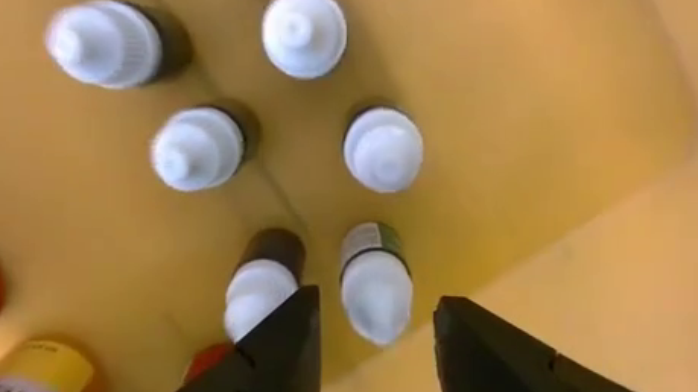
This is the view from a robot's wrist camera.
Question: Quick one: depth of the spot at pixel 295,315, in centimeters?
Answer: 8.7

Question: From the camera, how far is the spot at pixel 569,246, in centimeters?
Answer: 15.3

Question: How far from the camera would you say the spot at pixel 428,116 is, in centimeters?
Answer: 14.2

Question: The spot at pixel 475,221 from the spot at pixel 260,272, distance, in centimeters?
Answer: 7.0

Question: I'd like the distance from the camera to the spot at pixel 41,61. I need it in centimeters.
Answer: 13.7

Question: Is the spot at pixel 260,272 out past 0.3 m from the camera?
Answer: no

